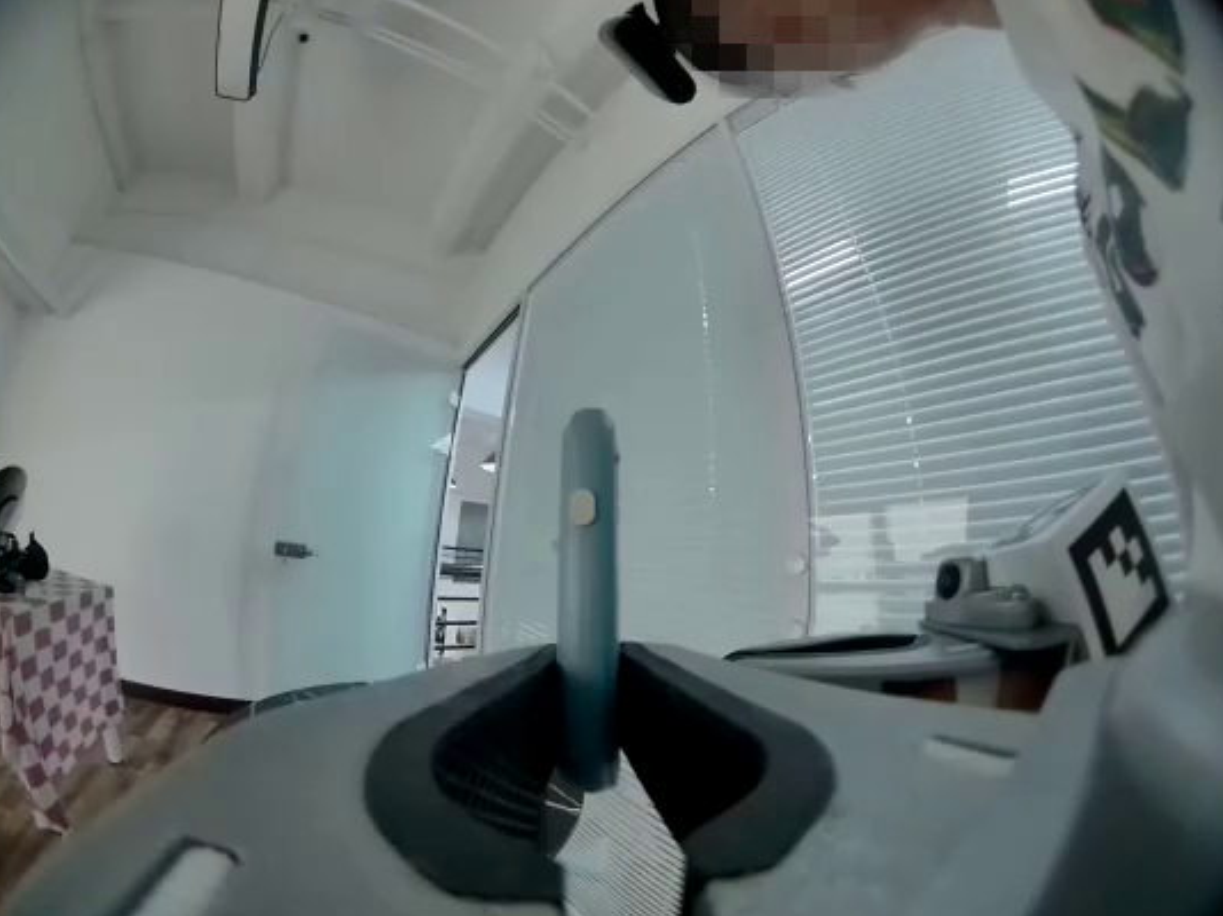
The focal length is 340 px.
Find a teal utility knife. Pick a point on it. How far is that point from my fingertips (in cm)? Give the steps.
Where the fingertips would meet: pixel (614, 640), depth: about 11.0 cm
Teal utility knife: pixel (587, 569), depth: about 9.4 cm
Ahead = object depth - fingertip depth = 9.4 - 11.0 = -1.6 cm
Right of the fingertips: about -0.9 cm
Down from the fingertips: about -2.9 cm
Total distance = sqrt(ahead^2 + right^2 + down^2) = sqrt((-1.6)^2 + (-0.9)^2 + (-2.9)^2) = 3.4 cm
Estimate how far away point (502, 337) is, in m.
1.956
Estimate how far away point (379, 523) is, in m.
1.863
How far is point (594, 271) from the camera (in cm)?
117.1
